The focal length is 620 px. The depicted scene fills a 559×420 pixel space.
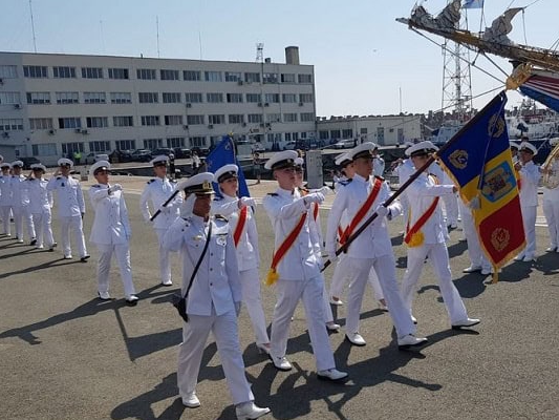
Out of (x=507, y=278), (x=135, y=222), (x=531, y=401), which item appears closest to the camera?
(x=531, y=401)

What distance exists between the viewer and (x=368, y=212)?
20.9 feet

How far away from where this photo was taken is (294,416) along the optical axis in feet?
16.3

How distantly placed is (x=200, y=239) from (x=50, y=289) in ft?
20.5

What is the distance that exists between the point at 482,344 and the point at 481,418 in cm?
172

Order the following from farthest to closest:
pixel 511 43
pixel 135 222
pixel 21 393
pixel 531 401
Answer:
pixel 511 43 → pixel 135 222 → pixel 21 393 → pixel 531 401

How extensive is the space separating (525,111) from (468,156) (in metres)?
77.8

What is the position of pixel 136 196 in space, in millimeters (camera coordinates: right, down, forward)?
(-6296, -578, 27653)

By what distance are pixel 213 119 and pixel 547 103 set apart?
5527cm

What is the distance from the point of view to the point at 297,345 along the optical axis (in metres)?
6.77

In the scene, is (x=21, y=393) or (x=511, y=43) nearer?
(x=21, y=393)

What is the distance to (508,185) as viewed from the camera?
6.27m

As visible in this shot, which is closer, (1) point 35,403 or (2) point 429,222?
(1) point 35,403

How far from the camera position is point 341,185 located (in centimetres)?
648

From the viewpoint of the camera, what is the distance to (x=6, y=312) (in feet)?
29.4

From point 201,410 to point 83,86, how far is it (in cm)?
6883

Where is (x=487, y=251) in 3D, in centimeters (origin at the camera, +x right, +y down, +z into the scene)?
(208, 42, 622)

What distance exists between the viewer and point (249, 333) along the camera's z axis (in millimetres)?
7308

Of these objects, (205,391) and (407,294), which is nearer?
(205,391)

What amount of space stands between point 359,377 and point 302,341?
4.26 ft

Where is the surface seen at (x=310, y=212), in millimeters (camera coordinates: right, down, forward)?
(315, 26, 6242)

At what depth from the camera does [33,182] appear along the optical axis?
14965mm

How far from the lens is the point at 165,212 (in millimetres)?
10234
